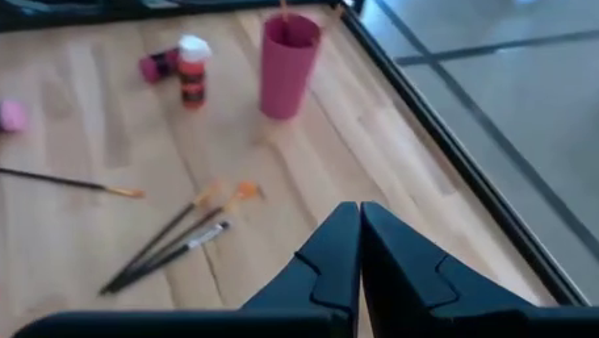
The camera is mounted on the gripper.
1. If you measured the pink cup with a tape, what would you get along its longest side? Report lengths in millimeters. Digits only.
146
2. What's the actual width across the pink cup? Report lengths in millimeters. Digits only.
66
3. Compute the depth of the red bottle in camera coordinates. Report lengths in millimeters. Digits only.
535
